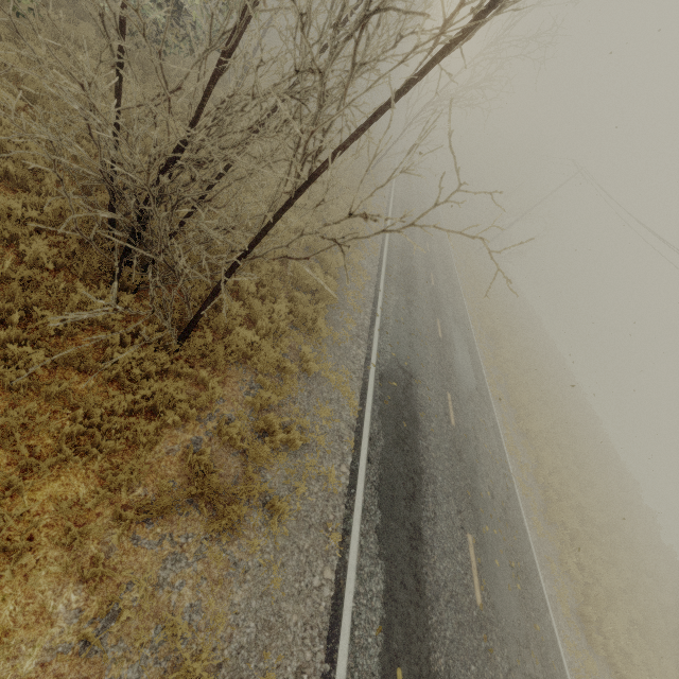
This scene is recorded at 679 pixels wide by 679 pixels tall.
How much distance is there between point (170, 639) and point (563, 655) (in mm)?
10129

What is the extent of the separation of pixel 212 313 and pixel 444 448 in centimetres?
757

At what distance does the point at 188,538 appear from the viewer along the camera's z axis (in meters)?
4.78

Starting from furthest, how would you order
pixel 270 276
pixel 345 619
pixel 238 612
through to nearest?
pixel 270 276 → pixel 345 619 → pixel 238 612

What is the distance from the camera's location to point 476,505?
963 centimetres

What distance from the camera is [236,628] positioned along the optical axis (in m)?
4.57

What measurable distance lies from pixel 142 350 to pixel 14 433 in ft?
6.66

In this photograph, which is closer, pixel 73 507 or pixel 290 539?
pixel 73 507

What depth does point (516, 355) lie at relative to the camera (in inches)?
870

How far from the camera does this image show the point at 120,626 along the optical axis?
11.9ft

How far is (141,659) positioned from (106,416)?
2938mm

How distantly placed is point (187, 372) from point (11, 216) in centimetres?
367

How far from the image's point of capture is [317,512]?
21.0ft

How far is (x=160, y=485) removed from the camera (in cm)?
453

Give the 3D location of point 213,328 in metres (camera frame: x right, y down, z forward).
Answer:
(-2.70, -0.24, 7.29)

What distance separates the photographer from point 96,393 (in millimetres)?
4961

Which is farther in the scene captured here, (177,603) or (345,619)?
(345,619)

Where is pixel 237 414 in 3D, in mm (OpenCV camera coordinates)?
(-1917, 1400, 6355)

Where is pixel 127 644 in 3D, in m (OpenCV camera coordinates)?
(-2.39, 3.44, 3.83)

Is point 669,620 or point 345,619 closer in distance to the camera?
point 345,619

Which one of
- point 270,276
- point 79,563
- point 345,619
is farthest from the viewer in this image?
point 270,276

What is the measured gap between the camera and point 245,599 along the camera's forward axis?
4.82 metres
